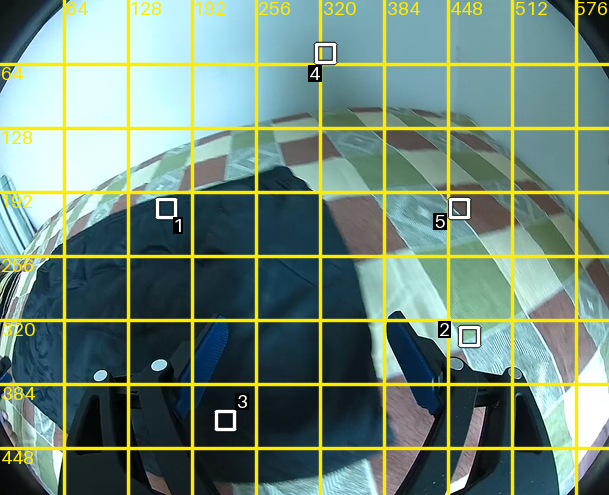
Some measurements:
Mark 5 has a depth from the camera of 25.8 cm.
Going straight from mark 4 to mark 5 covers 51.5 cm.
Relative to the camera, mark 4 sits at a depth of 43.5 cm.
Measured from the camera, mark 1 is 28.0 cm away.
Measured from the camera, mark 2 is 15.5 cm away.
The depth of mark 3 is 12.7 cm.
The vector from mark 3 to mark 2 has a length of 20.4 cm.
